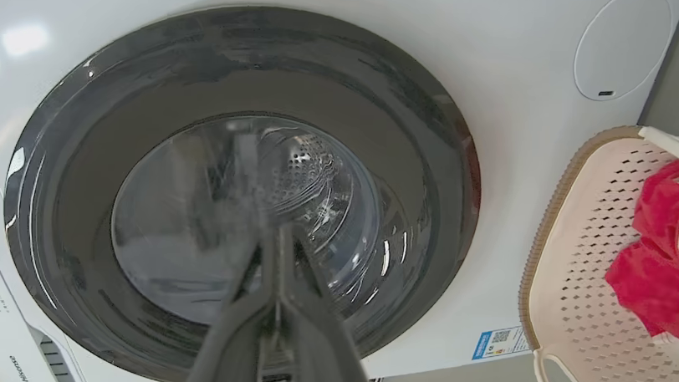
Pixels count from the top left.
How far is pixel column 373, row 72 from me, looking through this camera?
14.9 inches
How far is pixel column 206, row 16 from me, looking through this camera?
12.3 inches
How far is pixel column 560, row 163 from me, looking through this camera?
22.0 inches
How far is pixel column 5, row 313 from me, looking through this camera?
18.1 inches
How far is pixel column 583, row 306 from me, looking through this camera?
22.5 inches
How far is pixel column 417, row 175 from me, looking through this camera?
18.2 inches
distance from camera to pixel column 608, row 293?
22.6 inches
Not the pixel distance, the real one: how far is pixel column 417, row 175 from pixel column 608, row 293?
12.5 inches
